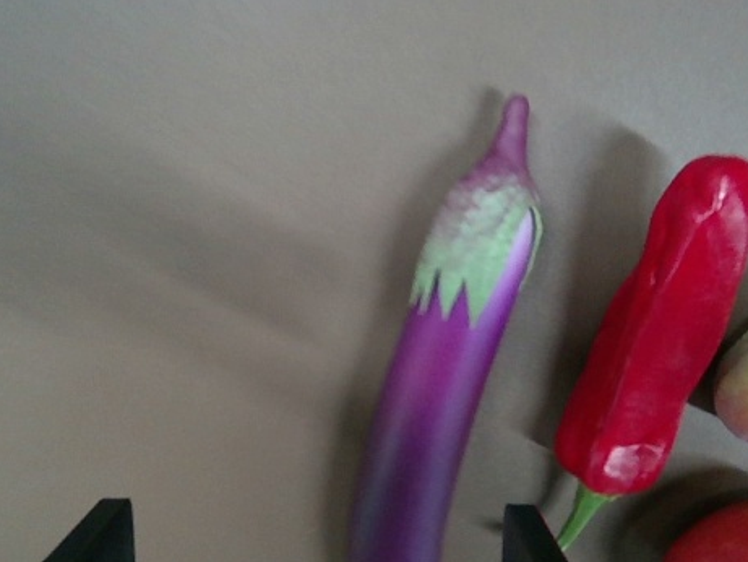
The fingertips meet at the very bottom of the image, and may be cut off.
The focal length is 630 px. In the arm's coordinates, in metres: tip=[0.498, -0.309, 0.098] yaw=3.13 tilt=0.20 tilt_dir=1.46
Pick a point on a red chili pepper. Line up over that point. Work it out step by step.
Red chili pepper: at (666, 320)
Spot straight below the gripper: (338, 381)
Error right in the image ≈ 0.116 m
Error up in the image ≈ 0.037 m
Image right, in the arm's axes = (cos(yaw), sin(yaw)) = (cos(3.13), sin(3.13)) = (-1.000, 0.012)
Image up, in the arm's axes = (-sin(yaw), cos(yaw)) = (-0.012, -1.000)
Move = error right × image right + error up × image up = 0.116 × (-1.000, 0.012) + 0.037 × (-0.012, -1.000) = (-0.116, -0.036) m
New position = tip + move = (0.498, -0.309) + (-0.116, -0.036) = (0.382, -0.345) m
Length of the move = √((-0.116)² + (-0.036)²) = 0.121 m
Already lined up (within 0.02 m)? 0.121 ≥ 0.02, so no
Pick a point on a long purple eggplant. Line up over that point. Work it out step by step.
Long purple eggplant: at (477, 254)
Spot straight below the gripper: (338, 381)
Error right in the image ≈ 0.050 m
Error up in the image ≈ 0.062 m
Image right, in the arm's axes = (cos(yaw), sin(yaw)) = (cos(3.13), sin(3.13)) = (-1.000, 0.012)
Image up, in the arm's axes = (-sin(yaw), cos(yaw)) = (-0.012, -1.000)
Move = error right × image right + error up × image up = 0.050 × (-1.000, 0.012) + 0.062 × (-0.012, -1.000) = (-0.051, -0.061) m
New position = tip + move = (0.498, -0.309) + (-0.051, -0.061) = (0.447, -0.370) m
Length of the move = √((-0.051)² + (-0.061)²) = 0.080 m
Already lined up (within 0.02 m)? 0.080 ≥ 0.02, so no
